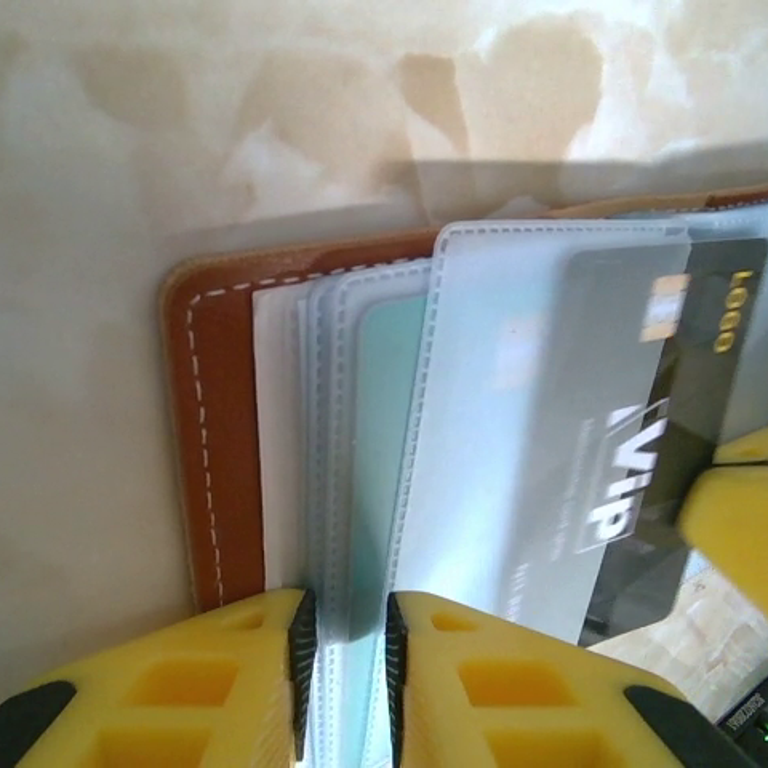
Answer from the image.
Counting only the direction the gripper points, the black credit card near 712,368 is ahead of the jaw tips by 4.1 cm.
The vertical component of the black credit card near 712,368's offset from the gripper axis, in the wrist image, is 2.3 cm up.
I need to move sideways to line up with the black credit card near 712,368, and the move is 7.0 cm right.
